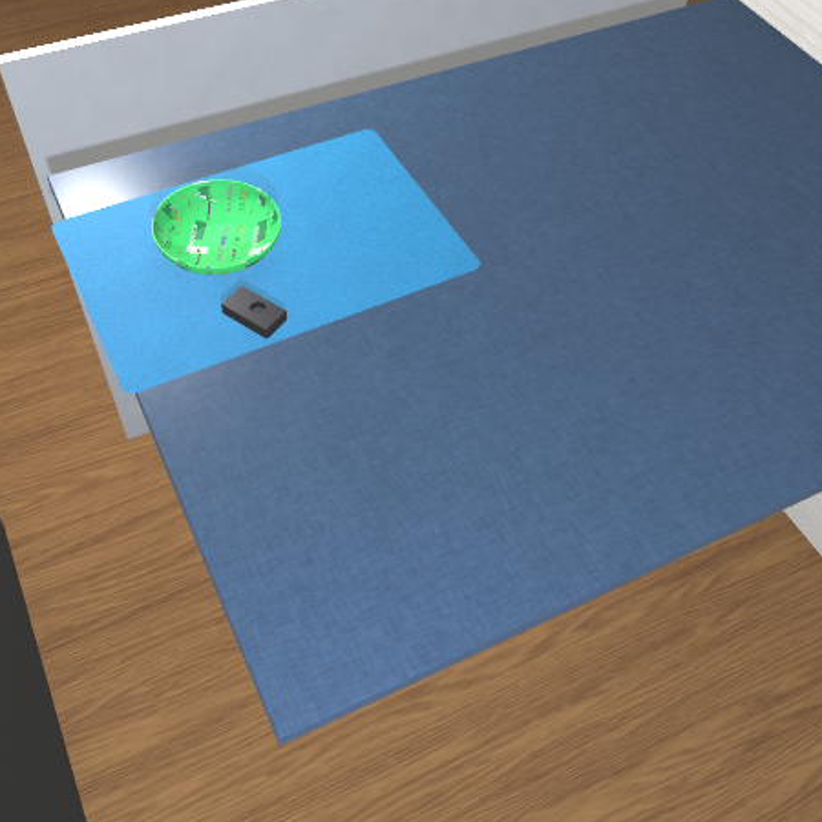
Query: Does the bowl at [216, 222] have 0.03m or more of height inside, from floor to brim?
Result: Yes
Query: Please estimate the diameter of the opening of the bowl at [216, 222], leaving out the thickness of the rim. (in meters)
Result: 0.17
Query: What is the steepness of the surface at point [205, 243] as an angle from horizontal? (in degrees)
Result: 0
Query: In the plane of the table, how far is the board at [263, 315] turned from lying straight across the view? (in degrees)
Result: 34
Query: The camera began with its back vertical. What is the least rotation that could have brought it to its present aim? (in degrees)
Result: 54
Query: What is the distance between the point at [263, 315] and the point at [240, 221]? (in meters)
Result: 0.19
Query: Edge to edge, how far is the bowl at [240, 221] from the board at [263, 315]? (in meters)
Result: 0.02
